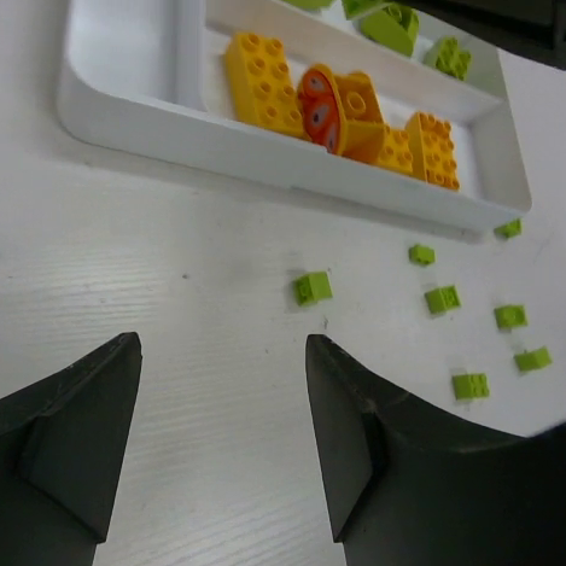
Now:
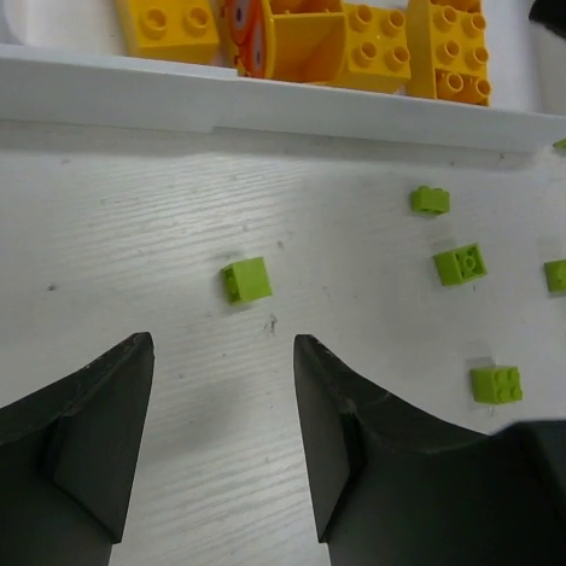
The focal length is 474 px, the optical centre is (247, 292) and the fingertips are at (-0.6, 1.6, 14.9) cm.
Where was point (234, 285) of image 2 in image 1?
[307, 289]
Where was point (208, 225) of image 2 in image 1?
[283, 249]
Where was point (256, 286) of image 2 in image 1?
[322, 290]
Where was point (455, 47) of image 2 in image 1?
[437, 157]
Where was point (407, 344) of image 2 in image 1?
[410, 352]
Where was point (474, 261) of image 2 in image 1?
[453, 296]
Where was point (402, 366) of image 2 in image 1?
[408, 367]
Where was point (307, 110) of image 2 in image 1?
[354, 181]
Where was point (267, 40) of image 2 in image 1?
[340, 134]
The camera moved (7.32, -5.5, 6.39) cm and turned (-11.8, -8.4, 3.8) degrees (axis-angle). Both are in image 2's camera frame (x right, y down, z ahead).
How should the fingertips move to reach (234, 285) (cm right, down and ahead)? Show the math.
Same point in image 1: (307, 289)
Lens distortion: small
With the camera's turn undone = (307, 289) rotated by (11.8, 8.4, -3.8) degrees = (378, 181)
Shift in x = 378 − 234 = 144 px
Pixels from centre = 378 − 247 = 131 px
Depth = (focal length × move right − pixels from centre × move ahead) ÷ shift = (474 × 7.32 − 131 × 6.39) ÷ 144 = (3469.68 − 837.09) ÷ 144 = 2632.59 ÷ 144 = 18.3 cm
Right of the camera = (x − centre x) × depth ÷ focal length = (234 − 247) × 18.3 ÷ 474 = -0.5 cm
Down from the camera = (y − centre y) × depth ÷ focal length = (285 − 292) × 18.3 ÷ 474 = -0.3 cm
From the fingertips = (right, down, depth) − fingertips = (-0.5, -0.3, 18.3) − (-0.6, 1.6, 14.9) = (0.1, -1.9, 3.4) cm
Is that point where the fingertips would close? no
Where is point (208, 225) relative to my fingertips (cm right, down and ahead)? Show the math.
Same point in image 1: (283, 249)
Lens distortion: small
With the camera's turn undone = (283, 249) rotated by (11.8, 8.4, -3.8) degrees = (351, 140)
Shift in x = 351 − 208 = 143 px
Pixels from centre = 351 − 247 = 104 px
Depth = (focal length × move right − pixels from centre × move ahead) ÷ shift = (474 × 7.32 − 104 × 6.39) ÷ 143 = (3469.68 − 664.56) ÷ 143 = 2805.12 ÷ 143 = 19.6 cm
Right of the camera = (x − centre x) × depth ÷ focal length = (208 − 247) × 19.6 ÷ 474 = -1.6 cm
Down from the camera = (y − centre y) × depth ÷ focal length = (225 − 292) × 19.6 ÷ 474 = -2.8 cm
From the fingertips = (right, down, depth) − fingertips = (-1.6, -2.8, 19.6) − (-0.6, 1.6, 14.9) = (-1.0, -4.4, 4.7) cm
Is that point where the fingertips would close? no
